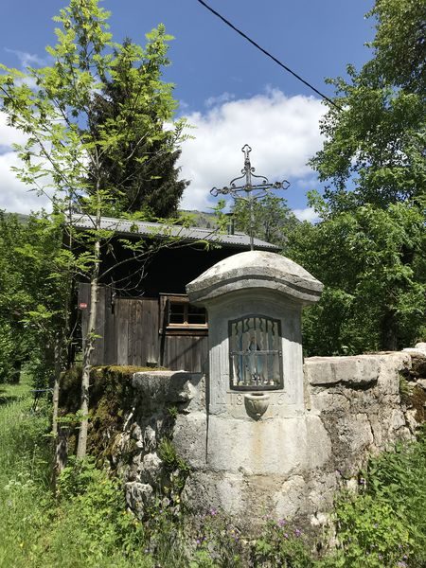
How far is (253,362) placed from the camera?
353cm

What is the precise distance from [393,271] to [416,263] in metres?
2.39

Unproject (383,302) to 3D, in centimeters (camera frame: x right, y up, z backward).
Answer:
(381, -41, -889)

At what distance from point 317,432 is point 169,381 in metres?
1.45

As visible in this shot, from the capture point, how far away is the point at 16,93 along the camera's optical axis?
445 centimetres

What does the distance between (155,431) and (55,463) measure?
2.12 m

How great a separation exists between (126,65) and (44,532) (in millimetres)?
5243

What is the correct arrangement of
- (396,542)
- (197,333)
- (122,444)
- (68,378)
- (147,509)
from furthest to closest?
(197,333)
(68,378)
(122,444)
(147,509)
(396,542)

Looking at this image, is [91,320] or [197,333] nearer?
[91,320]

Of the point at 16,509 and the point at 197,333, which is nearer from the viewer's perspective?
the point at 16,509

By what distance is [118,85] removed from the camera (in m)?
5.23

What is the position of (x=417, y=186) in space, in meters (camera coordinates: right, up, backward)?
(4.69, 2.23, -9.17)

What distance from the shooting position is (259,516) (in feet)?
10.7

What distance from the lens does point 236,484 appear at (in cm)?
336

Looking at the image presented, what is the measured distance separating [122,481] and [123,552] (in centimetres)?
81

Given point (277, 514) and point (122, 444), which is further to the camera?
point (122, 444)

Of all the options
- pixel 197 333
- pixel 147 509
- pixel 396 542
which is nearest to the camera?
pixel 396 542

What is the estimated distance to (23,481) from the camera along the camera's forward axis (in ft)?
16.3

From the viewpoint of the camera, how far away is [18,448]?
6379mm

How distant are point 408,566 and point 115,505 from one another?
8.86 ft

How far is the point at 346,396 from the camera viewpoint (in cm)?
402

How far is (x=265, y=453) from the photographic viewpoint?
11.0 ft

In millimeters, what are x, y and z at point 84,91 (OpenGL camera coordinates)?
(-1568, 2355, -4879)
